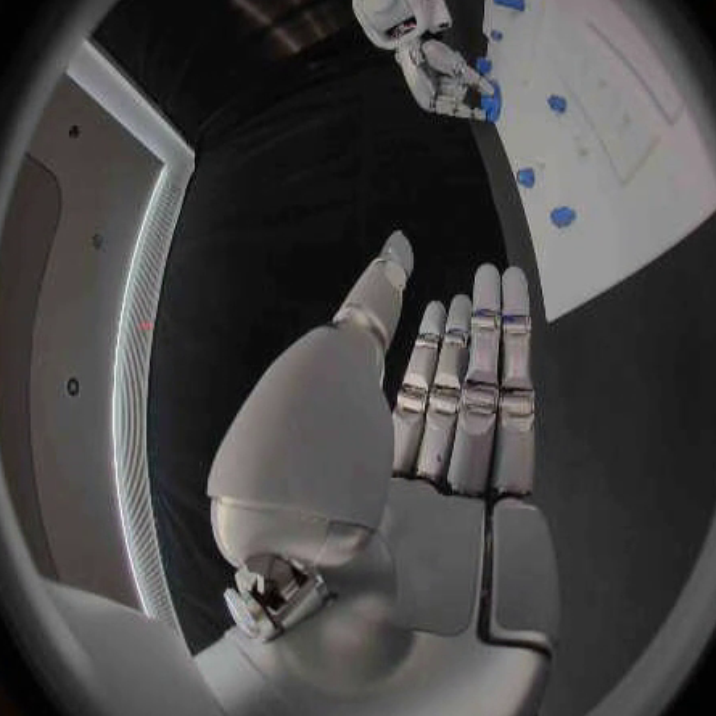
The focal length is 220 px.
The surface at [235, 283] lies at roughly 814 mm from the camera.
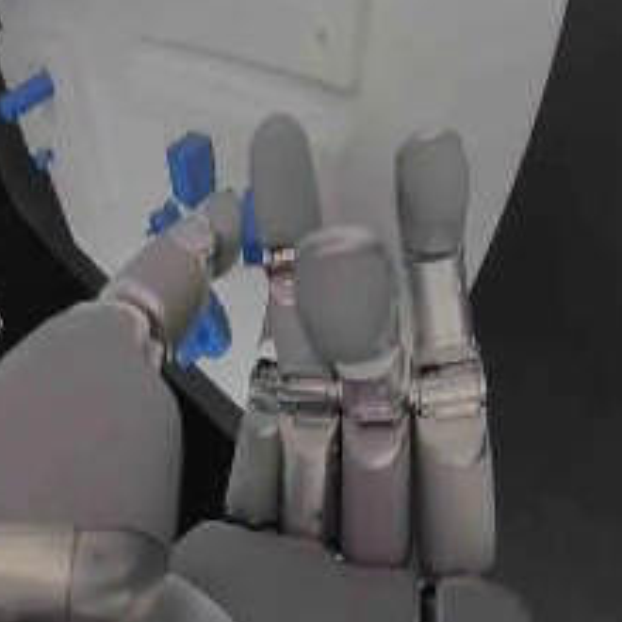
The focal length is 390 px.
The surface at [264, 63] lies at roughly 106 mm from the camera.
